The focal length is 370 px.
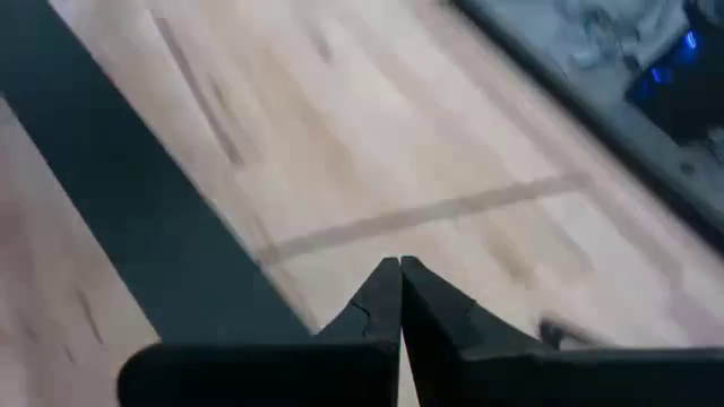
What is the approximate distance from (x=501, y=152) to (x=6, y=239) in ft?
1.19

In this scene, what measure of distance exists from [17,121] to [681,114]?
7.765ft

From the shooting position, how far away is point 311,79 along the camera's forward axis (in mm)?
342

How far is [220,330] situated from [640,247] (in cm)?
33.6

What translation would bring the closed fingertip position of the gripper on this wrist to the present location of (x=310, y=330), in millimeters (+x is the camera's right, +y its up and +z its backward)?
(-41, -53, -99)

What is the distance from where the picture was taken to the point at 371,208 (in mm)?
269

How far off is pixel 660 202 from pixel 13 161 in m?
0.53

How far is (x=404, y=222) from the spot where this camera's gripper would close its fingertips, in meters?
0.16

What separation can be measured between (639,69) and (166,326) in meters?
2.38

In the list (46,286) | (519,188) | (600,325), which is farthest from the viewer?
(519,188)

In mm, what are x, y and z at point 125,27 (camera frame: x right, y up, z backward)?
(-211, 157, -319)

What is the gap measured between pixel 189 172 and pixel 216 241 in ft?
0.19

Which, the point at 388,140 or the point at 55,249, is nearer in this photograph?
the point at 55,249

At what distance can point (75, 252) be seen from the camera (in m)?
0.20

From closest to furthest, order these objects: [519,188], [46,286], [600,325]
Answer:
[46,286], [600,325], [519,188]

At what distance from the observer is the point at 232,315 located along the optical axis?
0.20 meters

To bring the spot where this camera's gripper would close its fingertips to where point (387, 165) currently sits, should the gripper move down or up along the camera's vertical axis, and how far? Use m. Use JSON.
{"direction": "up", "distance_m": 0.051}

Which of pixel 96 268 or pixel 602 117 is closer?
pixel 96 268

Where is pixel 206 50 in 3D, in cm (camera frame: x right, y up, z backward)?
(-14.6, 14.4, -33.7)

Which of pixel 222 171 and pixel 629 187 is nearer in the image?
pixel 222 171

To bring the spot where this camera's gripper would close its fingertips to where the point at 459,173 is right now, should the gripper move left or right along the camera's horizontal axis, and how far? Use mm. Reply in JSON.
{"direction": "right", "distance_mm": 71}

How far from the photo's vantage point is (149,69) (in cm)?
29.8

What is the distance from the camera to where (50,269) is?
19.6 centimetres

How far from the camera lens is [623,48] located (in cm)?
190.6

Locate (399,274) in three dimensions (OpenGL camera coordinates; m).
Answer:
(0.009, -0.017, -0.090)

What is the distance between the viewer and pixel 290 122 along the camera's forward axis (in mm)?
303

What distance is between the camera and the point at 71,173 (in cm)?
22.9
